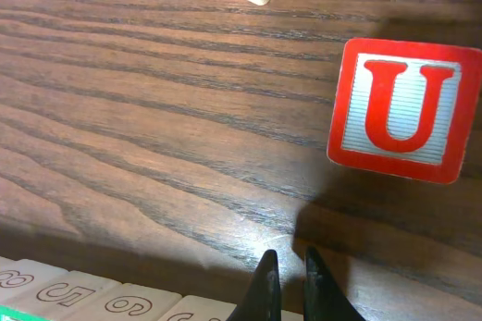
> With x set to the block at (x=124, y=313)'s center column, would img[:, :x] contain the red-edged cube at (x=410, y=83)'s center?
no
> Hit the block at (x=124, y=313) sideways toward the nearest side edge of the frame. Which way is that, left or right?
left
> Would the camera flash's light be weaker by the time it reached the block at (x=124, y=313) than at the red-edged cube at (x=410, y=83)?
yes
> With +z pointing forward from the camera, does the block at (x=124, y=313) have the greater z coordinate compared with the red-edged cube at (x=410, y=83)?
yes
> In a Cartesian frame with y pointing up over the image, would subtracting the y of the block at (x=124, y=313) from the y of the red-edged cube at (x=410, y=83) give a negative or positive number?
positive
